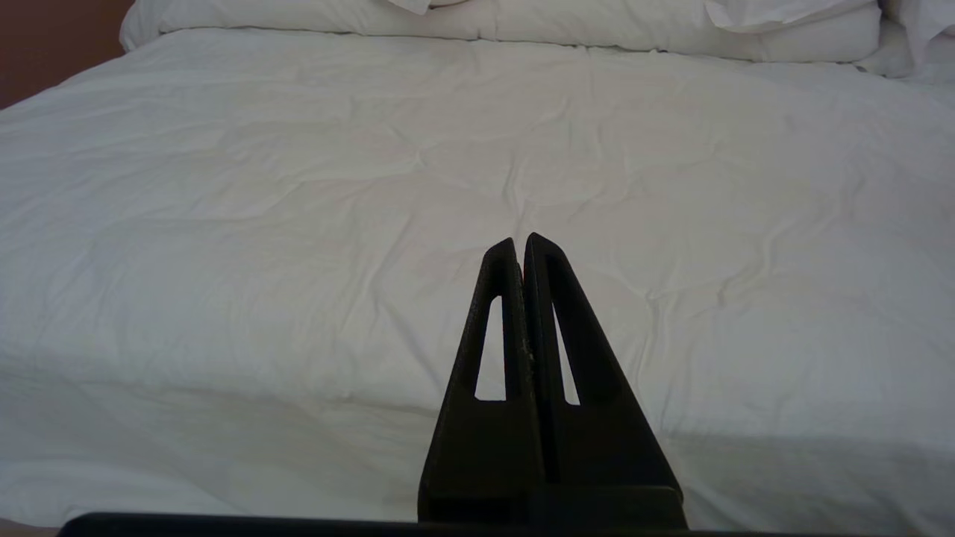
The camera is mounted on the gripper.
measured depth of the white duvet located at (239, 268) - 0.486 m
